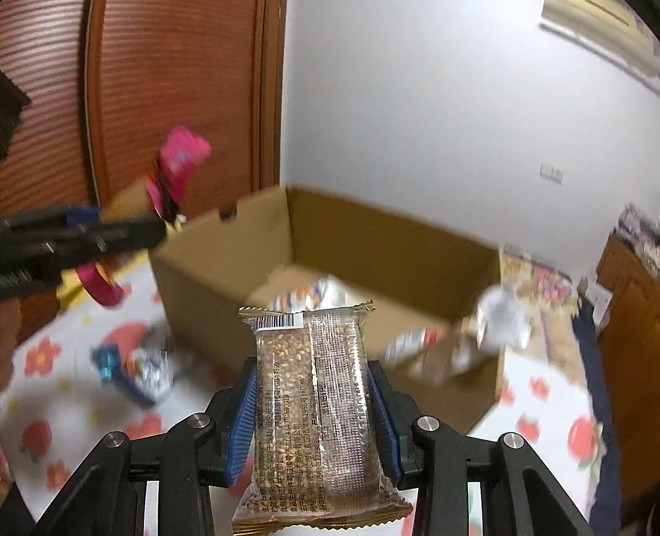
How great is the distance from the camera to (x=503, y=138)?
1488 mm

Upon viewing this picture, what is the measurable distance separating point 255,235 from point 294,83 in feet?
6.578

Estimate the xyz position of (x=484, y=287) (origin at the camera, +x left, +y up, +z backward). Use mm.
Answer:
(-169, -19, -289)

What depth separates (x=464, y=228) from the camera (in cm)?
188.4

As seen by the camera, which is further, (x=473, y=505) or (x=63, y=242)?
(x=473, y=505)

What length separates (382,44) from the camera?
150.0 cm

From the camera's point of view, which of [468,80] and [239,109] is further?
[468,80]

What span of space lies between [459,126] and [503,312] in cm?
182.1

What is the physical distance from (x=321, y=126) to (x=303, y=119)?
155 millimetres

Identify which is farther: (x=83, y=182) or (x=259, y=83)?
(x=259, y=83)

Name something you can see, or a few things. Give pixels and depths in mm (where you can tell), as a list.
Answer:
- box (224, 293): 198 mm
- flowered desk (57, 403)
- grain bar packet (317, 418): 93 mm
- small blue packet (136, 367): 239 mm

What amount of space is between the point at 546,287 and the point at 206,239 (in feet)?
4.075

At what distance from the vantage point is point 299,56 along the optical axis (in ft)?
5.729

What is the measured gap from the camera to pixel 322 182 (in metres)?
2.191

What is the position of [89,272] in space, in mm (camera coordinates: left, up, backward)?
(137, 1, -127)

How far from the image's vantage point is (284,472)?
80 millimetres

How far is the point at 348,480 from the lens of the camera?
0.078 metres

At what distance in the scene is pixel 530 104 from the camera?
1295 millimetres
